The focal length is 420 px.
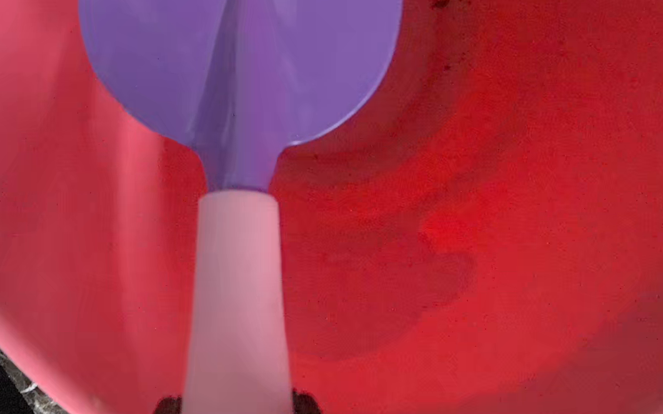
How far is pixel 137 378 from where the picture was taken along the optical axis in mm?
123

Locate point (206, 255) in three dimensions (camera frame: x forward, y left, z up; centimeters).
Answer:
(8.1, 2.5, -0.9)

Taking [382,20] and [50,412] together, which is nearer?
[382,20]

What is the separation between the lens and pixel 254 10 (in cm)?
9.2

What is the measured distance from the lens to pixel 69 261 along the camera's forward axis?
0.13m

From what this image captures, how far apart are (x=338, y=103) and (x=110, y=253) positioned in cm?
9.7

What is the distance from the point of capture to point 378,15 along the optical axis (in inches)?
3.85

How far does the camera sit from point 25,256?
0.12 metres

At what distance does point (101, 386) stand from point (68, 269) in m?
0.04

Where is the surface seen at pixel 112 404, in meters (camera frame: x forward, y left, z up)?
(0.116, 0.064, -0.055)

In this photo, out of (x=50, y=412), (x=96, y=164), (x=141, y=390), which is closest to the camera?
(x=141, y=390)

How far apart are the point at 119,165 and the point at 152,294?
4.9 cm

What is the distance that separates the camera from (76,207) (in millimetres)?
132

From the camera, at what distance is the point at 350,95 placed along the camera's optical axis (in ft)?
0.32

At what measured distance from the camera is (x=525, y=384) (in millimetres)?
117

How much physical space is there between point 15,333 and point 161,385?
46 millimetres

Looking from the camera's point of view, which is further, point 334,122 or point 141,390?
point 141,390
